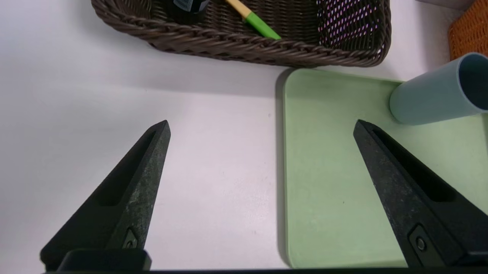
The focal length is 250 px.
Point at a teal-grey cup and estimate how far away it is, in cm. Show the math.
Location: (444, 95)
Edge pixels: (436, 69), (445, 119)
Size in pixels = √((445 - 436)² + (119 - 69)²) = 51 px
True size ≈ 6.4 cm
Distance from the camera = focal length × true size / size in pixels = 250 × 6.4 / 51 = 31.4 cm
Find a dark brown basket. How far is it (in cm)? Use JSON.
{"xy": [351, 27], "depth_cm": 30.5}
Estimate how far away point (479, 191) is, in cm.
38.3
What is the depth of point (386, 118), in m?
0.368
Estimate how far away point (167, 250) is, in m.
0.273
